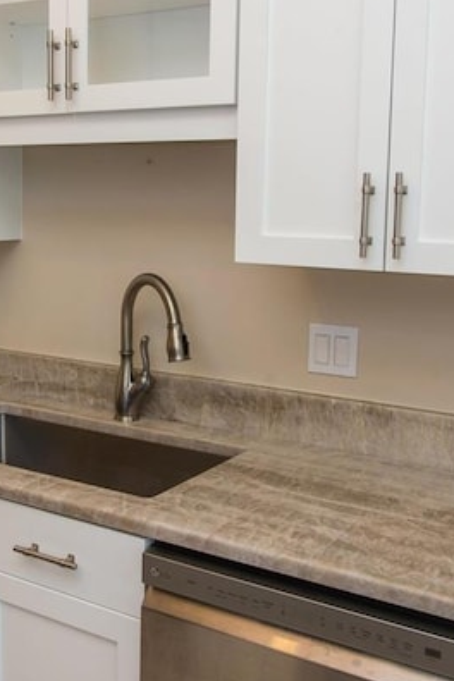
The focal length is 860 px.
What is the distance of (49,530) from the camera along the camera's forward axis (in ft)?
5.22

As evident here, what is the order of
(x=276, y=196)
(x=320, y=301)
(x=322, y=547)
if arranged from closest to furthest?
(x=322, y=547), (x=276, y=196), (x=320, y=301)

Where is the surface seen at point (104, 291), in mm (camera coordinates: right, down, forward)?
(-329, -132, 2252)

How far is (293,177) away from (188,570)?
2.38 ft

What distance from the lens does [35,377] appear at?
2.38 metres

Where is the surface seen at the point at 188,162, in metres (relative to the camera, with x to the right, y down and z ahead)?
(-0.10, -0.43, 2.06)

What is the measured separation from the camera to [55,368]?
7.68 ft

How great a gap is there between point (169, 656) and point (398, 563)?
1.37 feet

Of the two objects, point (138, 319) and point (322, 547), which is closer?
point (322, 547)

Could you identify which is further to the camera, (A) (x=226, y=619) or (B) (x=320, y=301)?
(B) (x=320, y=301)

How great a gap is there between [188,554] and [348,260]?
590mm

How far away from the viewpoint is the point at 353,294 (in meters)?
1.90

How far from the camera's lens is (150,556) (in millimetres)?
1466

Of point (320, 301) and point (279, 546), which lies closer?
point (279, 546)

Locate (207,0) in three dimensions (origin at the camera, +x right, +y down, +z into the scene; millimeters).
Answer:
(-44, -723, 1796)

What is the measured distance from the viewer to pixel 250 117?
1621 millimetres

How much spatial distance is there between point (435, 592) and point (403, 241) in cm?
59

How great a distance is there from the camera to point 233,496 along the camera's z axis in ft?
5.23

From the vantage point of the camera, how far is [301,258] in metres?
1.62

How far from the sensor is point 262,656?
53.3 inches

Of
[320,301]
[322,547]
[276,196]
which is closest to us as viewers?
[322,547]

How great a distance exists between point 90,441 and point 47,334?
377mm

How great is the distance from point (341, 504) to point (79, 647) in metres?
0.55
